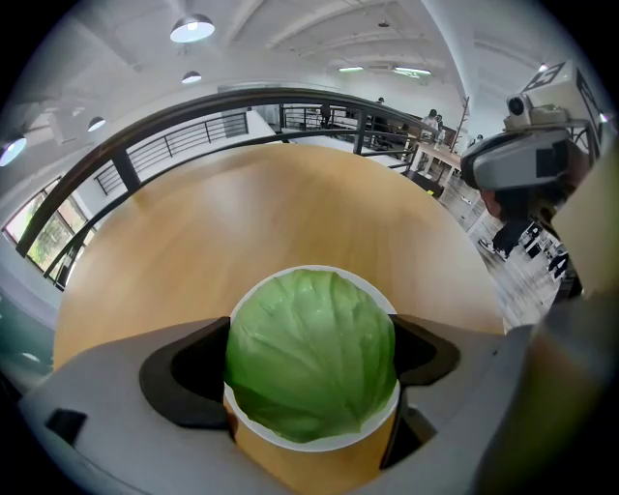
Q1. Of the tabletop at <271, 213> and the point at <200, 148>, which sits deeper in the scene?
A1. The point at <200, 148>

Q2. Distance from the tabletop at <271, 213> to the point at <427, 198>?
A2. 0.35 meters

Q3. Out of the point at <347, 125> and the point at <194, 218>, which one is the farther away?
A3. The point at <347, 125>

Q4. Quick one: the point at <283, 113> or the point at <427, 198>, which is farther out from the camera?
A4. The point at <283, 113>

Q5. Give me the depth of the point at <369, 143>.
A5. 2.91 meters

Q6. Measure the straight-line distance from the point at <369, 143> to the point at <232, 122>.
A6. 3.30 meters

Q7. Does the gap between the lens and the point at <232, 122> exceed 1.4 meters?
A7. Yes

